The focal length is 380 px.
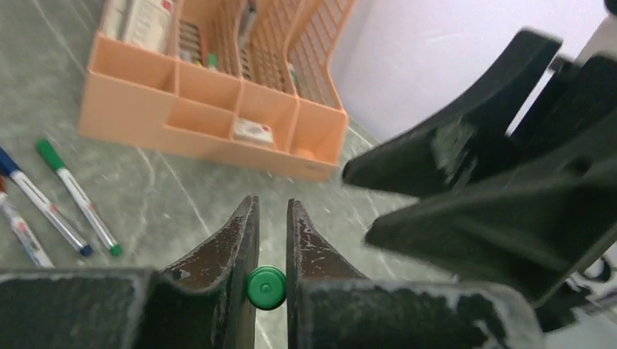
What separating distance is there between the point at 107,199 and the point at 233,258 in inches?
13.09

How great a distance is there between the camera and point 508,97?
18.4 centimetres

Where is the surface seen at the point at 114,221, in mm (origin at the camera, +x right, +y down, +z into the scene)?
(-188, 45, 355)

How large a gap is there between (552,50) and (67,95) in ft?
1.499

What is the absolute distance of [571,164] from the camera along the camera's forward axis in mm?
143

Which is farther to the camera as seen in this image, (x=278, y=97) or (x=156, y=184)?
(x=278, y=97)

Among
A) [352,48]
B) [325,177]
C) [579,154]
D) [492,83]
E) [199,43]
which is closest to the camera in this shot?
[579,154]

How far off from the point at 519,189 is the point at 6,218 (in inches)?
14.69

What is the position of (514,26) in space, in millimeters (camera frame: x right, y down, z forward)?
(331, -238, 607)

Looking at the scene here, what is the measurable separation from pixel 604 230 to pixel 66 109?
46.8 cm

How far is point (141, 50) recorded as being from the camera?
39.4cm

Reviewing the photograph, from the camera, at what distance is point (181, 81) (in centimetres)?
43.5

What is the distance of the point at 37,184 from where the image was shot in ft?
1.102

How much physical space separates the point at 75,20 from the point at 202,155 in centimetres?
27.1

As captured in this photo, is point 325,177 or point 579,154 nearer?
point 579,154

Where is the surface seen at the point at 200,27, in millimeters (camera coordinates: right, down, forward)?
(-186, -253, 630)

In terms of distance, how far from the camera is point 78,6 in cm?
51.7

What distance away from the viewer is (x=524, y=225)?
16.0 centimetres

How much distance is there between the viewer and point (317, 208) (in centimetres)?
52.1

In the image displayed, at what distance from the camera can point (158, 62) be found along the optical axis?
0.409m

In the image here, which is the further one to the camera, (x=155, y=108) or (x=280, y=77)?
(x=280, y=77)

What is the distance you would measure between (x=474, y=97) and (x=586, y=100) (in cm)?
4.5

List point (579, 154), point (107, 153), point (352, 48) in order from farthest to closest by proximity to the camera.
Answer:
1. point (352, 48)
2. point (107, 153)
3. point (579, 154)
